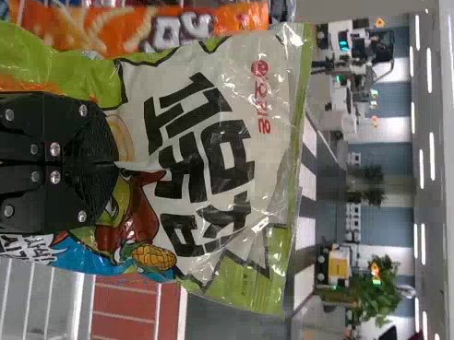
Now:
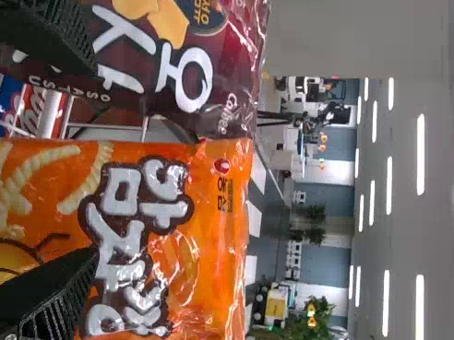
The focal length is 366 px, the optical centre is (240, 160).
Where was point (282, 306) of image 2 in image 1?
[345, 265]
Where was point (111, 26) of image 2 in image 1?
out of view
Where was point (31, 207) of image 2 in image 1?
[105, 45]
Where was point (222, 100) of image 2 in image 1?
out of view
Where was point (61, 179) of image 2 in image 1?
[123, 27]
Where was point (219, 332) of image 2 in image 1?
hidden
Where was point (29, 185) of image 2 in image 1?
[101, 31]
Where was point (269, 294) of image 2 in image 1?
[331, 254]
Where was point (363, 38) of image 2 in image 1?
out of view
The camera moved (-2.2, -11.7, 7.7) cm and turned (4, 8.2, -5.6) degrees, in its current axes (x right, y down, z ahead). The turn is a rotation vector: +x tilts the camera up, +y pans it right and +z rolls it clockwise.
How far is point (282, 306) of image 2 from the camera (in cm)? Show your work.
Same point in image 1: (345, 265)
Lens distortion: small
Without the rotation = (345, 265) rotated by (-4, -8.2, 5.6) degrees = (280, 297)
Shift in y = 297 - 306 = -9 px, too small to triangulate
Depth by eye ≈ 652.1 cm
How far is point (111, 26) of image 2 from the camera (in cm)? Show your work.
Same point in image 1: out of view, so can't triangulate
Depth by eye ≈ 24.4 cm
